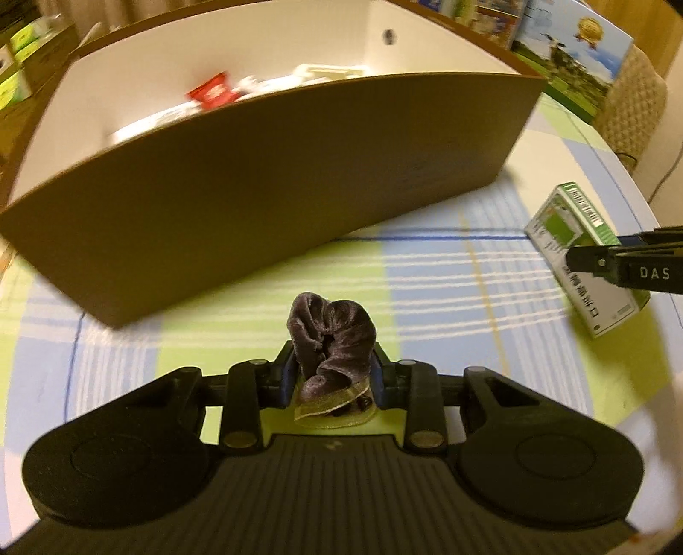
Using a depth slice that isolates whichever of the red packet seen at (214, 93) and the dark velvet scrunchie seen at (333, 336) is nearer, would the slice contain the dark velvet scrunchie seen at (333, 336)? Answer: yes
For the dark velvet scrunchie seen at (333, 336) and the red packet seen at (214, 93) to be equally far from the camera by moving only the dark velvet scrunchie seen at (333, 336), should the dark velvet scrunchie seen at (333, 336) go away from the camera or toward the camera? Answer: away from the camera
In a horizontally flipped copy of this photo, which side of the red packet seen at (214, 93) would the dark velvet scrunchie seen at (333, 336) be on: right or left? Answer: left
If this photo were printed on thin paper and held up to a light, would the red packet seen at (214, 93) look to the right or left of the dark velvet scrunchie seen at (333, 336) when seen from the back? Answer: right
